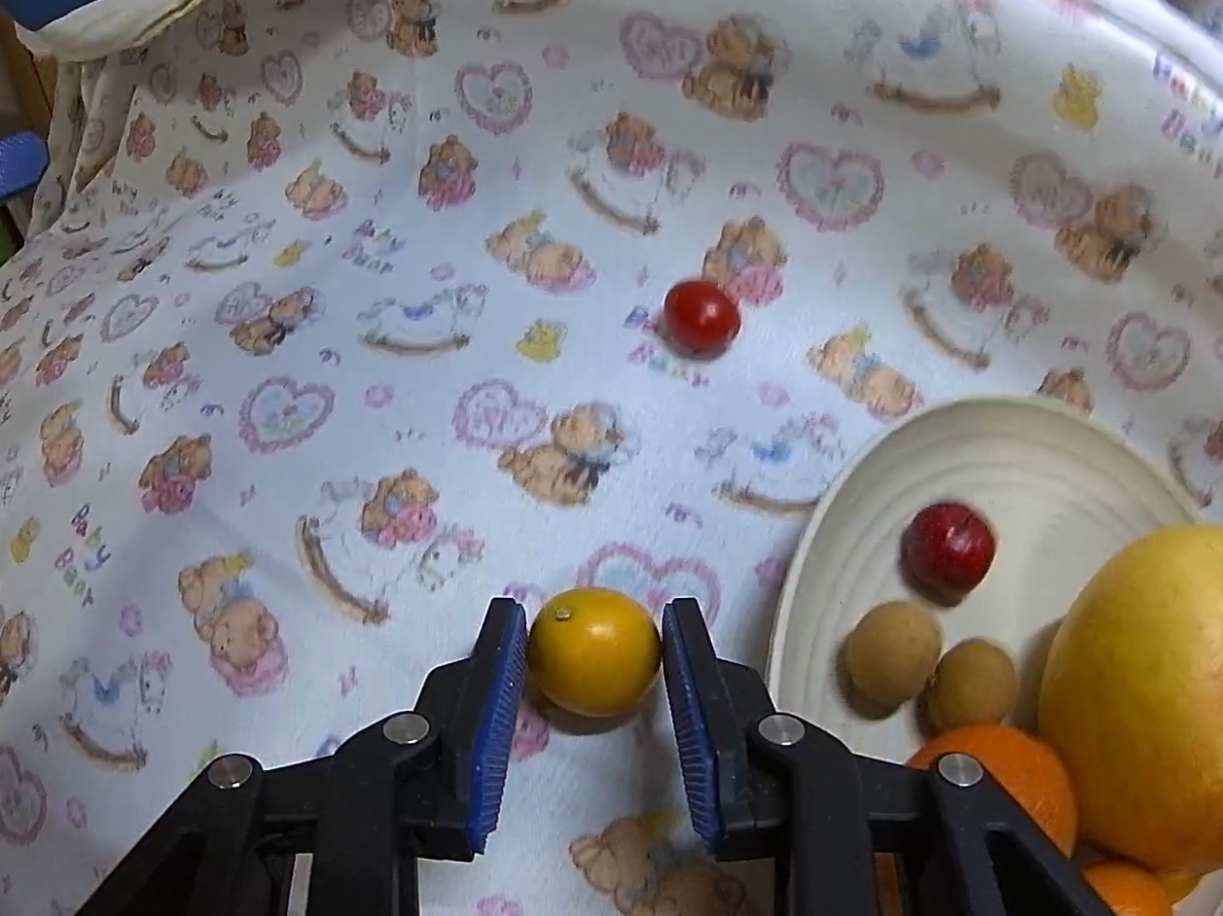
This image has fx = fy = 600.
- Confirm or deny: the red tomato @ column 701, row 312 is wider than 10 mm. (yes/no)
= yes
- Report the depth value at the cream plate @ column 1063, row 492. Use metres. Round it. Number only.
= 0.16
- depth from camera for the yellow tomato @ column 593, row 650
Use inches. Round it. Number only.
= 4
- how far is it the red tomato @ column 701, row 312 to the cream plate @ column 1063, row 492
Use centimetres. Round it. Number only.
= 14
